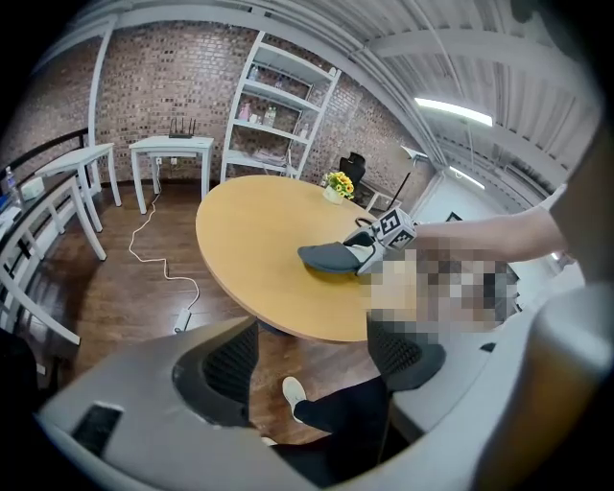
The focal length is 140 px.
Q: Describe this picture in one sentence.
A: A fisheye view from a gripper shows a person's arm reaching over a round wooden table with a dark grey shoe-like item and a small pot of yellow flowers on it, in a room with a brick wall, white shelves and a dark wood floor.
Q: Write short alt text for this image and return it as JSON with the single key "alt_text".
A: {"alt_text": "Wide-angle view of a round wooden table with a dark grey shoe-like item and a pot of yellow flowers, in a room with a brick wall and white shelves."}
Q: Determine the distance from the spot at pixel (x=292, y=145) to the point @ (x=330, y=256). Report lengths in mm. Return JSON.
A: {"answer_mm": 2621}
